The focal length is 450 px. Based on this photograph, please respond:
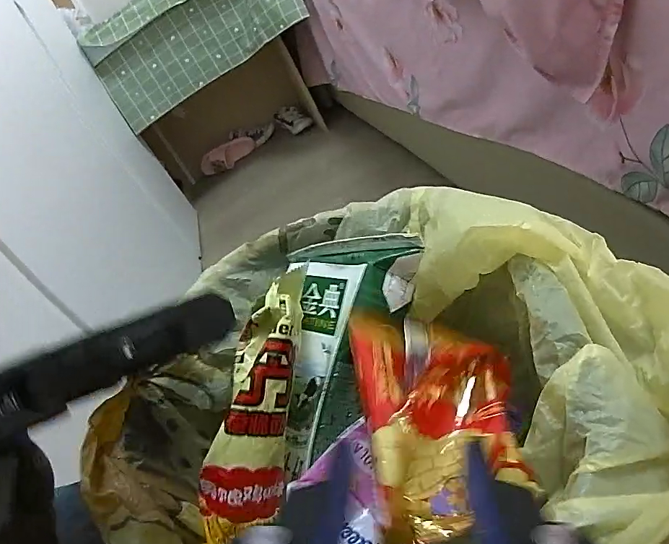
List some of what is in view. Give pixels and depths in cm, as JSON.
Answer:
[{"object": "yellow trash bag", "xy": [645, 362], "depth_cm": 10.9}, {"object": "red-orange snack wrapper", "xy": [442, 420], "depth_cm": 15.0}, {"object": "green-and-white carton", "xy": [334, 317], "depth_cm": 18.9}]

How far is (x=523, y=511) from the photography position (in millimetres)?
77

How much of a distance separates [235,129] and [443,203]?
1.766 m

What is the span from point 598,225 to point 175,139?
1.660 meters

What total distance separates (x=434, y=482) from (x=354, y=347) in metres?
0.063

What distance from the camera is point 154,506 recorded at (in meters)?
0.163

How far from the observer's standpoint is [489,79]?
560 millimetres

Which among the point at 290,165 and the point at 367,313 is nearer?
the point at 367,313

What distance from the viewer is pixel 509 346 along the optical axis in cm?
16.2

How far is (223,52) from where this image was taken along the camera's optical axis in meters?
1.323

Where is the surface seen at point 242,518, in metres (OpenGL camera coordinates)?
(-0.039, -0.093, -0.152)

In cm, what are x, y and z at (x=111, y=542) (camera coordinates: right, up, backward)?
(-10.0, -10.6, -14.6)

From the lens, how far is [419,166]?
1.149 meters

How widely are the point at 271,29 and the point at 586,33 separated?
114.8cm

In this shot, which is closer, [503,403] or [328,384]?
[503,403]

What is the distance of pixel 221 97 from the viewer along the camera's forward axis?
1692 millimetres

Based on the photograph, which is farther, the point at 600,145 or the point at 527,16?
the point at 600,145

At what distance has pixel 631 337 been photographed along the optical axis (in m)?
0.117
